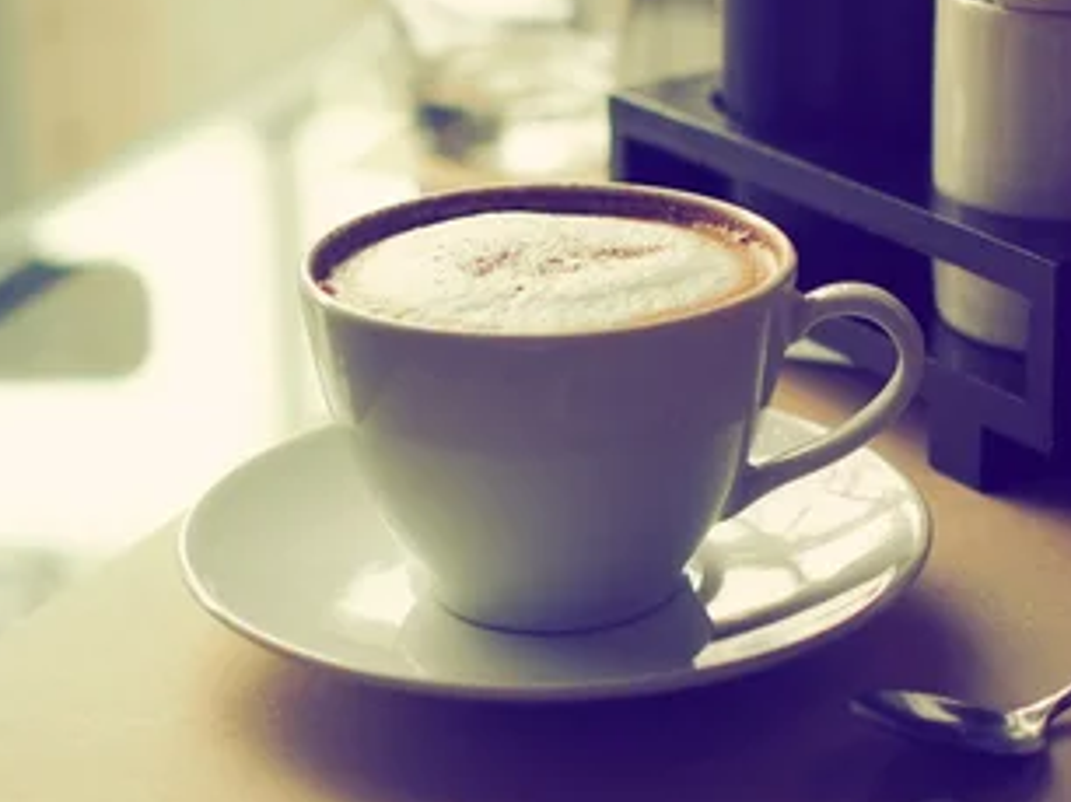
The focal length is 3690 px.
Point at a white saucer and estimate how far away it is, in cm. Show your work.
Location: (397, 639)
Opposite edges: (187, 583), (915, 576)
Span in pixels = √((915 - 187)² + (583 - 576)²) = 728 px
Actual span ≈ 14.6 cm
Distance from the camera = focal length × actual span / span in pixels = 3690 × 14.6 / 728 = 74.0 cm
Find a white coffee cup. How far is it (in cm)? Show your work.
Location: (575, 418)
Opposite edges: (358, 446), (918, 369)
Span in pixels = √((918 - 358)² + (446 - 369)²) = 565 px
Actual span ≈ 10.7 cm
Distance from the camera = focal length × actual span / span in pixels = 3690 × 10.7 / 565 = 69.9 cm
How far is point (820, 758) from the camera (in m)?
0.692
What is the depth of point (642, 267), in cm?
72.2
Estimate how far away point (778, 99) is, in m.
0.870
